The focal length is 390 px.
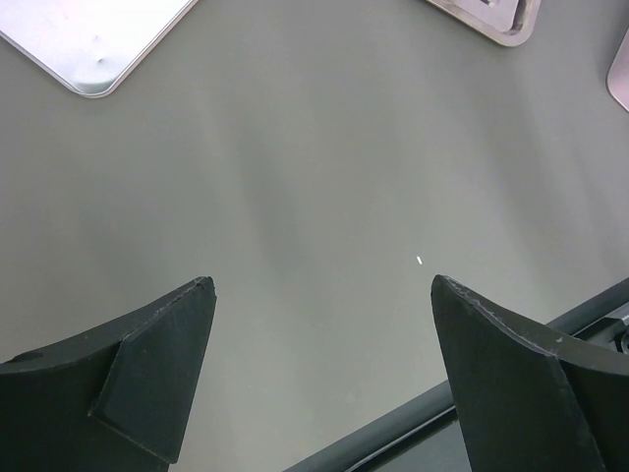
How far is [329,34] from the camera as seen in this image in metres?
0.336

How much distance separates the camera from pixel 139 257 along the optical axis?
0.285 m

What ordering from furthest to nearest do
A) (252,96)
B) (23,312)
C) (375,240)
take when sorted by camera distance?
1. (375,240)
2. (252,96)
3. (23,312)

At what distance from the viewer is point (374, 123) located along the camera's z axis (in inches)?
13.68

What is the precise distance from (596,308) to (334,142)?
35.6cm

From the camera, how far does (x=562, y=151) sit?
41.7 centimetres

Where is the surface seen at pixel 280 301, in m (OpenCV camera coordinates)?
(-0.032, 0.053, 0.318)

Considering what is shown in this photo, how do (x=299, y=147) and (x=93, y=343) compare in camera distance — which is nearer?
(x=93, y=343)

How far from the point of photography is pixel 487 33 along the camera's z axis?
1.244ft

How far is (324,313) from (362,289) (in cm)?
4.0

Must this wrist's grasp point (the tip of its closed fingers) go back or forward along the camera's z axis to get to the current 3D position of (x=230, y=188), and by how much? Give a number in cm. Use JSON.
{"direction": "forward", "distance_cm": 15.8}

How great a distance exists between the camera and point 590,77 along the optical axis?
0.432m

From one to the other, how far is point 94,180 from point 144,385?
9.21 inches

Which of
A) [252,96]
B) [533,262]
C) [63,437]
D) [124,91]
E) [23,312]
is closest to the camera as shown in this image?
[63,437]

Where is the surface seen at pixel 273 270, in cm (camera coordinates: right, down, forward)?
(-3.8, 2.8, 31.7)

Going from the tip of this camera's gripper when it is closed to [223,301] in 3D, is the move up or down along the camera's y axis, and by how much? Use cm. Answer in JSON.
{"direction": "down", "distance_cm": 3.2}

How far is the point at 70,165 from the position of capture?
27.3 cm

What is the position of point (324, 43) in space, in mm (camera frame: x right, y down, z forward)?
(5, -169, 334)

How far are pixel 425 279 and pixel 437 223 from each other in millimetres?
55

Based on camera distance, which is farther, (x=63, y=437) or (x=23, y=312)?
(x=23, y=312)

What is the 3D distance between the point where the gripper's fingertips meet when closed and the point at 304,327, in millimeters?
184

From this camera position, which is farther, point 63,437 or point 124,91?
point 124,91

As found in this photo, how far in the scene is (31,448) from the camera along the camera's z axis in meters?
0.061

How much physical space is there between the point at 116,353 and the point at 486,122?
0.397m

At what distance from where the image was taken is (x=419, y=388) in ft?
1.172

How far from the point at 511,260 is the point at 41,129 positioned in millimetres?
424

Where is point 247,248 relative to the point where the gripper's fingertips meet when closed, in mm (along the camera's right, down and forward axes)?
(-59, -10, 161)
